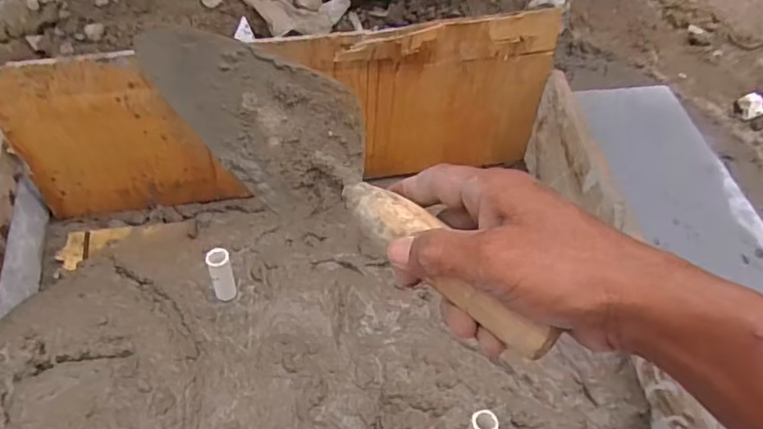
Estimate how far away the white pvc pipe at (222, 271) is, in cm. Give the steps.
Opposite edges: (214, 248), (227, 301)
Physical size: about 5.7 cm
Size in the image = sqrt((227 - 214)^2 + (301 - 248)^2) = 55 px
Focal length: about 570 px
Depth = focal length * physical size / size in the image = 570 * 5.7 / 55 = 59.1 cm
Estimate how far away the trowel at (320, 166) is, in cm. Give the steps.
Opposite edges: (175, 27), (536, 358)
Physical size: about 28.6 cm
Size in the image = sqrt((536 - 175)^2 + (358 - 27)^2) = 490 px
Depth = focal length * physical size / size in the image = 570 * 28.6 / 490 = 33.3 cm
